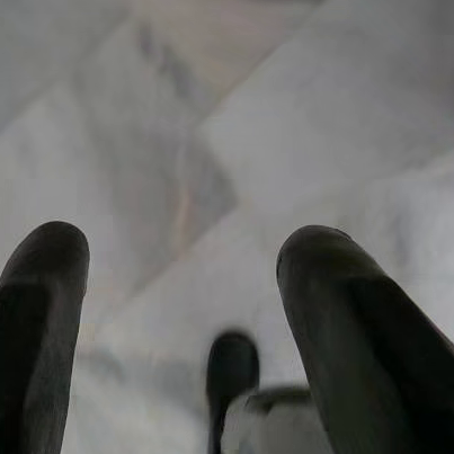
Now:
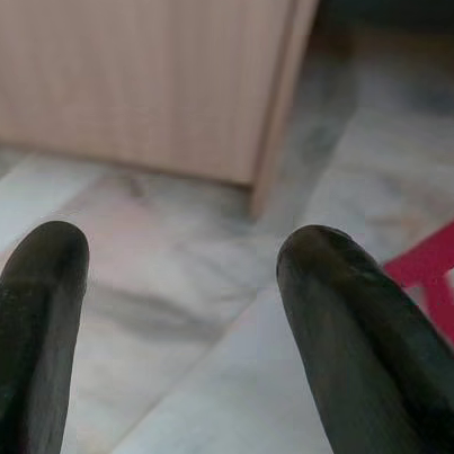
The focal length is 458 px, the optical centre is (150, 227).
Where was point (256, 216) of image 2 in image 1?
out of view
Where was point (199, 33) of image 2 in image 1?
out of view
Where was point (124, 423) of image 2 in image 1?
[242, 70]
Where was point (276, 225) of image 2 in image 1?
out of view
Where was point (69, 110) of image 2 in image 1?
out of view
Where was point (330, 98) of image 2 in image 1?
out of view
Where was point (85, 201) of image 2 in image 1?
out of view
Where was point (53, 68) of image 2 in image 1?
out of view
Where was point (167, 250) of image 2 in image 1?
out of view
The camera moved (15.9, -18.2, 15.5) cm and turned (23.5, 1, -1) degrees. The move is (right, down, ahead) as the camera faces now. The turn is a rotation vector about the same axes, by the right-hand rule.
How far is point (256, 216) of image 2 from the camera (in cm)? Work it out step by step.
Match in image 1: out of view, so can't triangulate
Depth ≈ 69.7 cm
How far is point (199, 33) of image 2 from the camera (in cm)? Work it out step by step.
Match in image 1: out of view, so can't triangulate
Depth ≈ 43.0 cm
